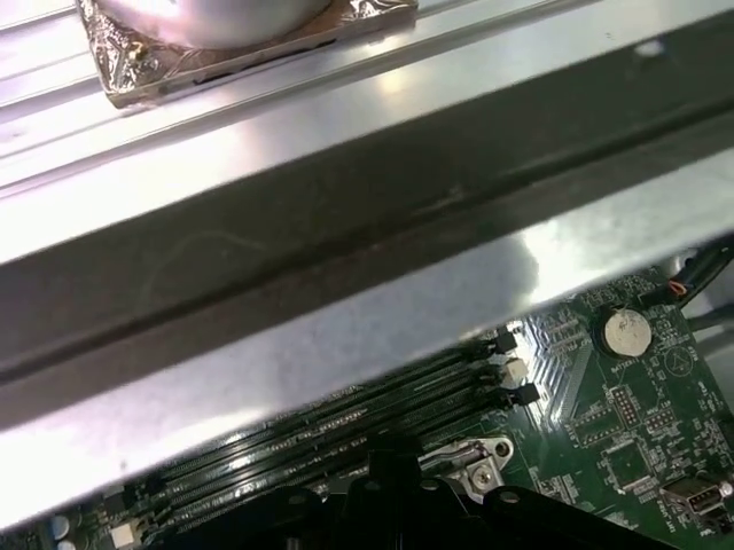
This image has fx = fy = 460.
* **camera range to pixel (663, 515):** 18 centimeters
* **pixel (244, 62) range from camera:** 23 centimeters
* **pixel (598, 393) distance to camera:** 19 centimeters
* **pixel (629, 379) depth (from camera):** 19 centimeters
